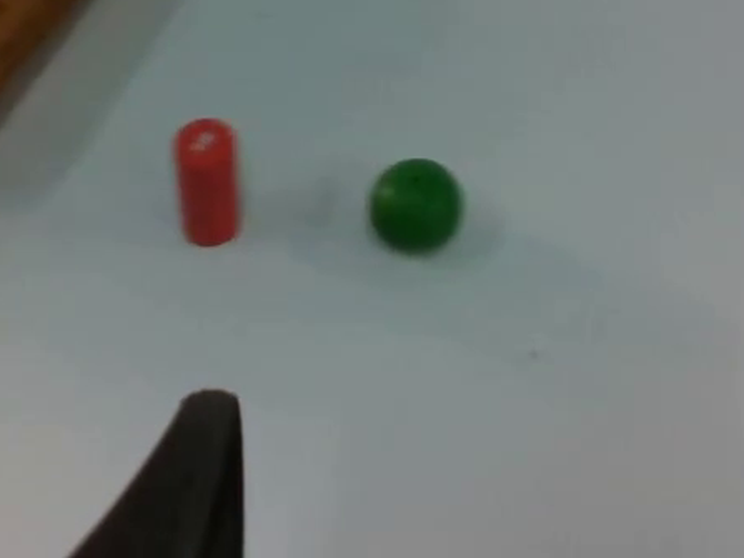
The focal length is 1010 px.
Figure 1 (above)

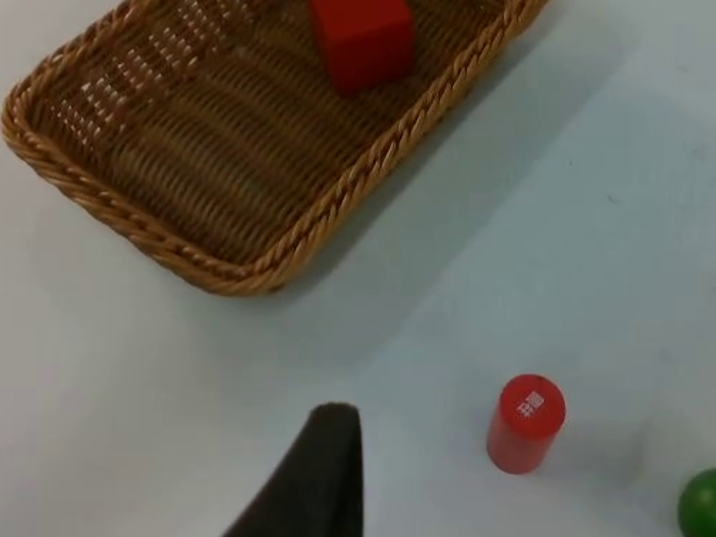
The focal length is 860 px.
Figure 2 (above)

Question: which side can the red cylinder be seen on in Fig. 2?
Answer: right

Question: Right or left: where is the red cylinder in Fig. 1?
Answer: left

